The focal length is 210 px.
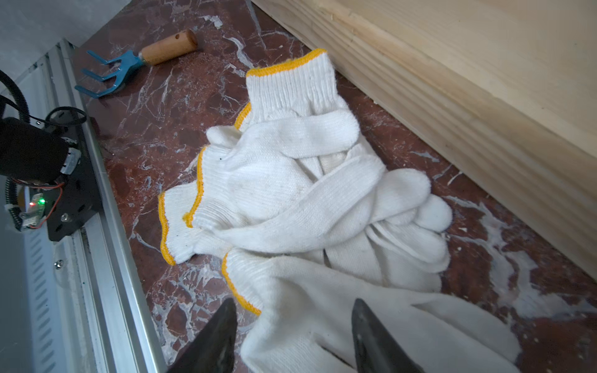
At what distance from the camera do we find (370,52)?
0.540ft

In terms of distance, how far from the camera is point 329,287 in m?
0.131

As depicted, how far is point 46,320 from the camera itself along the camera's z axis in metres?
0.224

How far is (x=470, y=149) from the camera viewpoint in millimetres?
143

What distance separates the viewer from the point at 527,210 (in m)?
0.136

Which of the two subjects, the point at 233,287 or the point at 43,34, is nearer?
the point at 233,287

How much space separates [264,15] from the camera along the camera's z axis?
0.282 metres

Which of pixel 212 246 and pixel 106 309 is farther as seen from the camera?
pixel 106 309

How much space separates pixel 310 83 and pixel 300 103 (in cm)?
2.3

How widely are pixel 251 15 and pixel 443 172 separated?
0.300m

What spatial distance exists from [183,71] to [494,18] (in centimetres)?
34.8

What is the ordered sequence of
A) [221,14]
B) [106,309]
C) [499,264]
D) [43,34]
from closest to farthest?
[499,264] < [106,309] < [221,14] < [43,34]

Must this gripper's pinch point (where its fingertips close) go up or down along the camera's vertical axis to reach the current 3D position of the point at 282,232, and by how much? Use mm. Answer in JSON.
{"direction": "up", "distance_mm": 24}

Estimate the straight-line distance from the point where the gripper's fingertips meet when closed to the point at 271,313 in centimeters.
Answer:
3.2

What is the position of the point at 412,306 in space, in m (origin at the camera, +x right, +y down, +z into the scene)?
(0.076, 0.070, 0.132)

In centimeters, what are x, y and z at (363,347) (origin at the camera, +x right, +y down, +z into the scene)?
(2.7, 5.7, 8.0)

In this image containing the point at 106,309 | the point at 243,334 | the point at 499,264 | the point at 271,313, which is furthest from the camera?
the point at 106,309

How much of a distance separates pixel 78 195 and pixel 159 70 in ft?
0.624

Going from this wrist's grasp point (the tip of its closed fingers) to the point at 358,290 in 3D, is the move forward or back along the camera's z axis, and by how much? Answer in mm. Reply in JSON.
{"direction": "forward", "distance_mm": 36}

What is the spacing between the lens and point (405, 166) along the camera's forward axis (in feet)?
0.580

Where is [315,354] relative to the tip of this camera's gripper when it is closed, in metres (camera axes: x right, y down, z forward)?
(0.014, 0.046, 0.035)

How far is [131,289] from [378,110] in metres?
0.294

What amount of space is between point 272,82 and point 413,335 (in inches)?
7.92

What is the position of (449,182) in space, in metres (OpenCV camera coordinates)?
(0.124, -0.003, 0.164)

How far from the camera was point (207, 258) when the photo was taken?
0.655 ft

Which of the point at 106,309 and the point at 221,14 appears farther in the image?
the point at 221,14

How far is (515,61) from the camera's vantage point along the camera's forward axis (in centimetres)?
17.3
